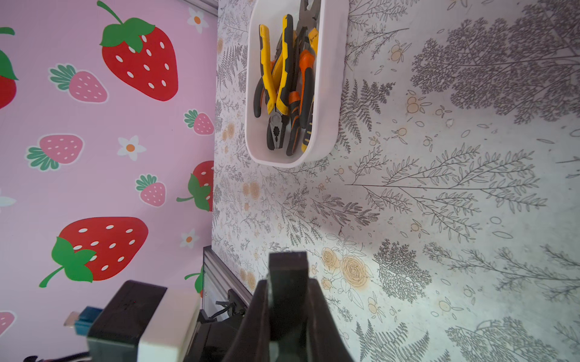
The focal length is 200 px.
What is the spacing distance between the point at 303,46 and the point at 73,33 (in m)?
0.548

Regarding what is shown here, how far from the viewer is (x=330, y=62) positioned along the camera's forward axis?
0.242 m

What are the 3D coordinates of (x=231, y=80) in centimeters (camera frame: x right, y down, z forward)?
(-14.5, -24.1, 54.3)

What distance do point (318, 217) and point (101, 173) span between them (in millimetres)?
568

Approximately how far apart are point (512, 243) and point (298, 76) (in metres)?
0.301

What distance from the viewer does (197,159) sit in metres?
0.675

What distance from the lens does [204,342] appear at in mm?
151

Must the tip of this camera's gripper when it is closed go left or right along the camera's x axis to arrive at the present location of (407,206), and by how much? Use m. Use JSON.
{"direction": "right", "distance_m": 0.134}

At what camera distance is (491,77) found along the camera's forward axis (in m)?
0.171

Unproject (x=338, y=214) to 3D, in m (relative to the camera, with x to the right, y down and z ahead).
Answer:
(0.076, 0.050, 0.294)

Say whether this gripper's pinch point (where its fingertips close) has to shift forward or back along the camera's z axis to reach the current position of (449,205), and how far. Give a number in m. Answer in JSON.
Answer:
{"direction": "forward", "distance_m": 0.100}

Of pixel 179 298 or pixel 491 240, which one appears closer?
pixel 179 298

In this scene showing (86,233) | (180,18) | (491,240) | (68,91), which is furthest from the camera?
(180,18)

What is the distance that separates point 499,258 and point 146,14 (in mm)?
809

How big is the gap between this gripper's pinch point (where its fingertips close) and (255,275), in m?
0.416

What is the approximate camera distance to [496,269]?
172 millimetres

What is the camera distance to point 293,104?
1.041 feet

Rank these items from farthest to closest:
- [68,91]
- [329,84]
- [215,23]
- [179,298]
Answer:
[215,23] > [68,91] > [329,84] > [179,298]

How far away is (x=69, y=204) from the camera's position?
19.36 inches

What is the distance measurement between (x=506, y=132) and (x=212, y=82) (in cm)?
70.4

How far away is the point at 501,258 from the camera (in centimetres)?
17.0

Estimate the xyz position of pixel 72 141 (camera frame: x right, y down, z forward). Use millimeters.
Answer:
(-508, -79, 482)

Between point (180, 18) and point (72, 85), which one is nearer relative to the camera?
point (72, 85)

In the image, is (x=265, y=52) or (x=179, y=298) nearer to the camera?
(x=179, y=298)

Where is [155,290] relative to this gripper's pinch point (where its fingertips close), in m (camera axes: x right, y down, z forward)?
(-0.075, 0.009, 0.020)

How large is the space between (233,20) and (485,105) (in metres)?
0.569

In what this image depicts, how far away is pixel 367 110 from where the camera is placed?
255 millimetres
